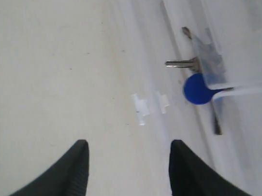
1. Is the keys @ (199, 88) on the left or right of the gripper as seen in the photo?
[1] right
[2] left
[1]
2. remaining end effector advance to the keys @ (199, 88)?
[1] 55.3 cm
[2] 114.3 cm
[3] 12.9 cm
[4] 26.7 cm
[3]
